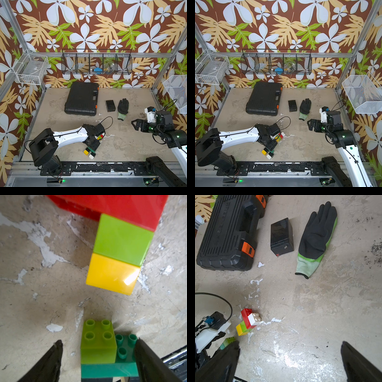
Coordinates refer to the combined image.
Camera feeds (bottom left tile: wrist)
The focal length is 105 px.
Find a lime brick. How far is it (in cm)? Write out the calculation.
Pixel: (98, 350)
Edges: (81, 341), (116, 341)
Span in pixels = 116 - 81 = 35 px
Real span ≈ 3.1 cm
Depth = focal length × real span / span in pixels = 105 × 3.1 / 35 = 9.3 cm
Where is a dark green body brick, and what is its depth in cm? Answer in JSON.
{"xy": [125, 345], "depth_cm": 11.2}
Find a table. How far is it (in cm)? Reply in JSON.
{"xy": [1, 276], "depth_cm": 9.5}
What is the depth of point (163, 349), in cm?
14.0
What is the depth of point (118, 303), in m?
0.112
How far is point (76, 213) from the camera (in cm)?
8.0
